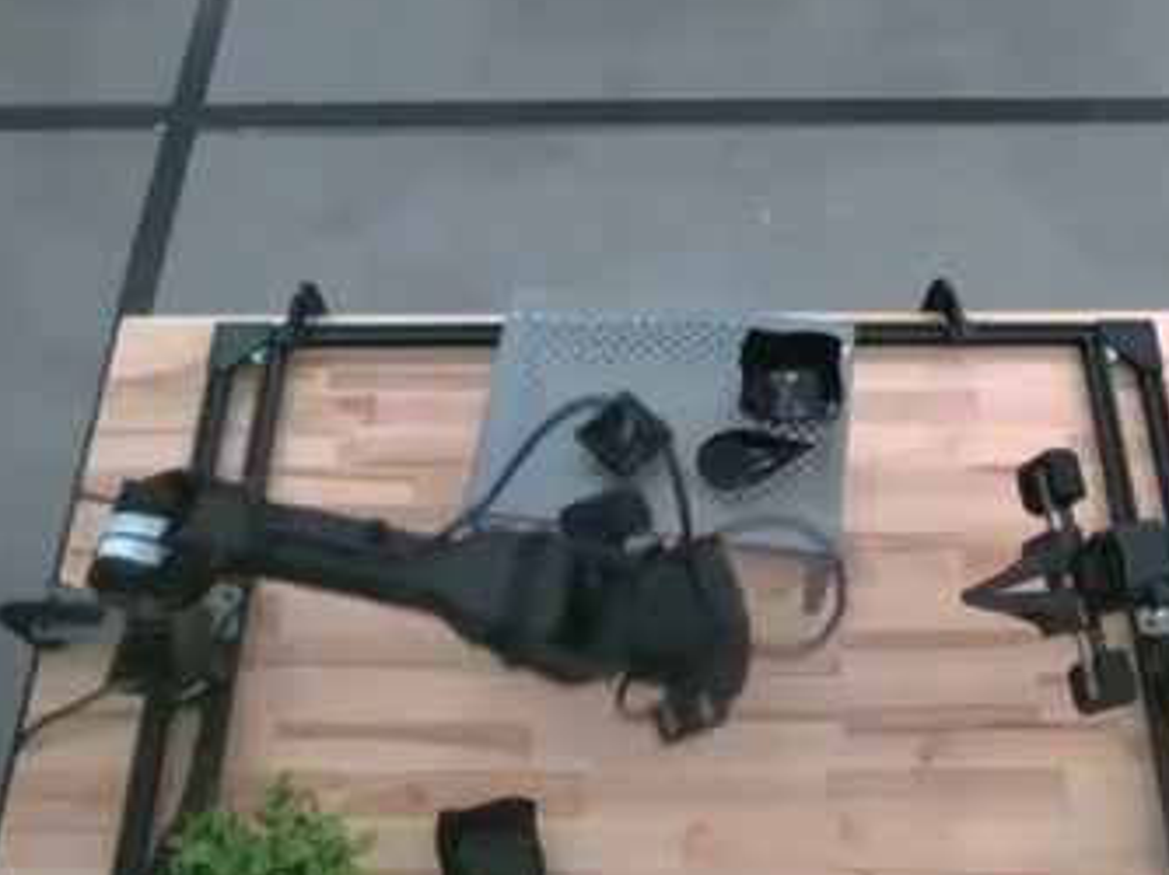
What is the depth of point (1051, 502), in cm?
82.3
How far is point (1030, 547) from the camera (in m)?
0.825
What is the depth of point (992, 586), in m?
0.795
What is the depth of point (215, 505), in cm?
64.7
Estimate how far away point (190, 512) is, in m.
0.645
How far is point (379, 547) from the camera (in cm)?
64.6
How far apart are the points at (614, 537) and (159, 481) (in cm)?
30.0
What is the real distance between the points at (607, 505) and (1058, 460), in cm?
32.7
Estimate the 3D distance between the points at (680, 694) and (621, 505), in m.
0.138
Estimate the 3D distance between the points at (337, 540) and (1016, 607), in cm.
46.6
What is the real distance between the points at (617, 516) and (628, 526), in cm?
1.1
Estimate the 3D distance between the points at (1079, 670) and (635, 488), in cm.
35.3
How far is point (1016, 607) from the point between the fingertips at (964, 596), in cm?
3.7
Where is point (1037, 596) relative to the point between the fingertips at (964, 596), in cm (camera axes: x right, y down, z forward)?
5.0, -0.1, -0.9
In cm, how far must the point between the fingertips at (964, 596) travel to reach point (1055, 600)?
6.2
